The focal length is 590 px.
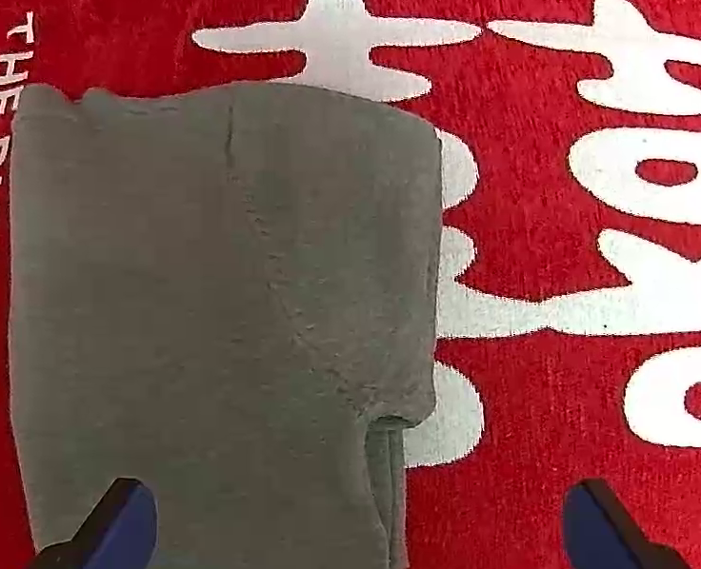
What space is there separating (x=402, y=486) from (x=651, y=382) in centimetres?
14.9

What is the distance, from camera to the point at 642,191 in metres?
0.312

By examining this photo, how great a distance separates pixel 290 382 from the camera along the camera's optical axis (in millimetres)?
260

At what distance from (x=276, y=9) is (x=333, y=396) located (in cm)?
26.1

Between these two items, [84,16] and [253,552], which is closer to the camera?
[253,552]

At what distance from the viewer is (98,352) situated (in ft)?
0.871

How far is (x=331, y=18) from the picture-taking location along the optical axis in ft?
1.171

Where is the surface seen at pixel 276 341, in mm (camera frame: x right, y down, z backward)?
(-34, 26, -264)

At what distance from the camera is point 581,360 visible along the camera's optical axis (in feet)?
0.957

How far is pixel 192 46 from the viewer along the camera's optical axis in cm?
36.0

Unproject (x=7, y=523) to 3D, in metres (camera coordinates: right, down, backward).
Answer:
(-0.223, 0.150, -0.305)

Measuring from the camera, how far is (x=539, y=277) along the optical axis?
0.304 m

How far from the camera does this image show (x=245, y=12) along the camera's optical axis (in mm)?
360

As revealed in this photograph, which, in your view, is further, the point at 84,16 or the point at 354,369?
the point at 84,16

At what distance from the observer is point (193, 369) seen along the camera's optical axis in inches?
10.35

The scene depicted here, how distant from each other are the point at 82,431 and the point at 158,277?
8.6 cm

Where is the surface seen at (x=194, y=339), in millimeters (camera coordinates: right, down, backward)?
(-73, 25, -266)

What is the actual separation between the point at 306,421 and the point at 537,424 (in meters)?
0.122

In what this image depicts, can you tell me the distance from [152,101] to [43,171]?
76 millimetres

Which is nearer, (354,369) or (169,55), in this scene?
(354,369)

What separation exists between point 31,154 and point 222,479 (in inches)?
8.53
